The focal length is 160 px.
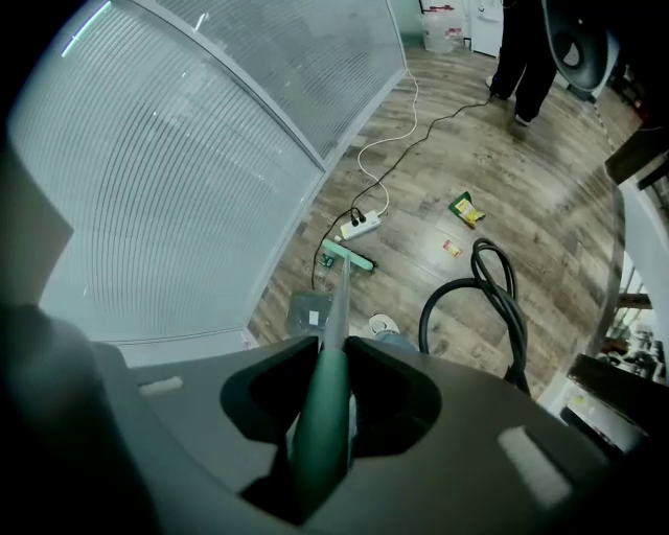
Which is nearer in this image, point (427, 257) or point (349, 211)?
point (427, 257)

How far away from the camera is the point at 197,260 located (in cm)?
60.1

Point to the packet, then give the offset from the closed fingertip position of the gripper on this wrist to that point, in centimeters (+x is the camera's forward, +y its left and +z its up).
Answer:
(465, 209), offset (44.9, -57.6, 28.3)

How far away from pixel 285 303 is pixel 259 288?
236 millimetres

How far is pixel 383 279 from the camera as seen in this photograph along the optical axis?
2.303 ft

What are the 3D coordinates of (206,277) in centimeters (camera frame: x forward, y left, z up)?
(67.9, 66.4, -8.0)

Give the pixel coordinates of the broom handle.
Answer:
(325, 387)

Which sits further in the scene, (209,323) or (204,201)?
(209,323)

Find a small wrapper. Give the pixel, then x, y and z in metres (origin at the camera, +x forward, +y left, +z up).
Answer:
[453,249], at (0.584, -0.503, 0.055)

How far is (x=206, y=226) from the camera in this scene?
568 mm

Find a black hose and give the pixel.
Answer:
(494, 300)

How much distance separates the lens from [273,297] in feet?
3.22

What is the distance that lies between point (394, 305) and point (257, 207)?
804 millimetres

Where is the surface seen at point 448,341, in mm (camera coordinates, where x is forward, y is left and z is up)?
(537, -475, -332)

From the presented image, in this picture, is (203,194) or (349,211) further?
(349,211)

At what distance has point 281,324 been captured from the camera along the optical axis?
92.3 centimetres

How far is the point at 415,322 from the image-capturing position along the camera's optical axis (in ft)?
2.01

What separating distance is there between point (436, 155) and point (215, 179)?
1.04 metres

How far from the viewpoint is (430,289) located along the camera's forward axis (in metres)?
0.61

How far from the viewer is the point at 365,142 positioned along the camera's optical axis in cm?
84.3

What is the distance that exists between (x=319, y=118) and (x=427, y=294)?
1.01m
